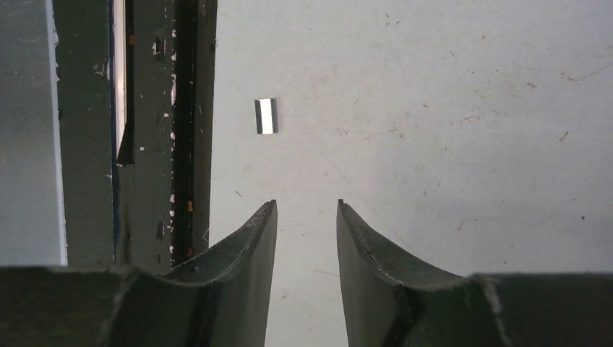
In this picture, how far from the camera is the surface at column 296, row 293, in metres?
About 0.25 m
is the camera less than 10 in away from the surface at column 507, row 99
Yes
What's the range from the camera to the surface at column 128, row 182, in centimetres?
About 27 cm
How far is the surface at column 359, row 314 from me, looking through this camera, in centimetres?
About 8 cm
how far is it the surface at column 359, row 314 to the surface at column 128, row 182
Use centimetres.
About 26 cm
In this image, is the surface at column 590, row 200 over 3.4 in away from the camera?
Yes
